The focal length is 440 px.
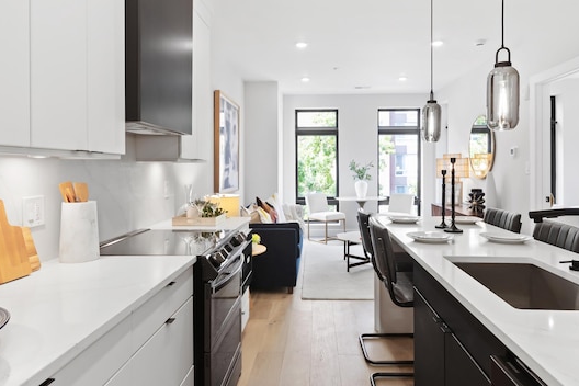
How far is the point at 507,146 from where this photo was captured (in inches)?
218

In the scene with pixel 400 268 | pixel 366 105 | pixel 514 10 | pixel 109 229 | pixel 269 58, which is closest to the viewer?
pixel 109 229

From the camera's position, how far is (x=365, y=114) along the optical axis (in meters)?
8.74

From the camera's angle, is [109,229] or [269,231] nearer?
[109,229]

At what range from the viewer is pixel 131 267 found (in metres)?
1.74

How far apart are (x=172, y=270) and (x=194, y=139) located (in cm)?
150

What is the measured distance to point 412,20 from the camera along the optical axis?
4.30 m

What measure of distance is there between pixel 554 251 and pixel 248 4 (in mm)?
3143

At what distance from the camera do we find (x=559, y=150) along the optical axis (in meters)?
4.84

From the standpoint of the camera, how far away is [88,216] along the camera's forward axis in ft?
6.04

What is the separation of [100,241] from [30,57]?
1.19 meters

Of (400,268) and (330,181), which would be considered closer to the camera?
(400,268)

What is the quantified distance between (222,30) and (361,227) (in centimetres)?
254

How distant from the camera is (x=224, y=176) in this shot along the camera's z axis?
5522 millimetres

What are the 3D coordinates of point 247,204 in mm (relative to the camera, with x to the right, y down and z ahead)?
(-701, 194, 7413)

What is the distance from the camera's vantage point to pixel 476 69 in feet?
20.6

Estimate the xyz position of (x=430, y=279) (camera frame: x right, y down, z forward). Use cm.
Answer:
(61, 37, 189)

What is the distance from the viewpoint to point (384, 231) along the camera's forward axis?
2391 mm

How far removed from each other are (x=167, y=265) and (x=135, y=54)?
3.07ft

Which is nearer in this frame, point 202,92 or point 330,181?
point 202,92

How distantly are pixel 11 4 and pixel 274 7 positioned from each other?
10.1 ft

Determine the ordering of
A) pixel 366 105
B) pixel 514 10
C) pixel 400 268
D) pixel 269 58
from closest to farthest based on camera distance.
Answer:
pixel 400 268 → pixel 514 10 → pixel 269 58 → pixel 366 105

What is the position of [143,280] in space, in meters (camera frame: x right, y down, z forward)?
(-0.50, 0.30, 1.53)
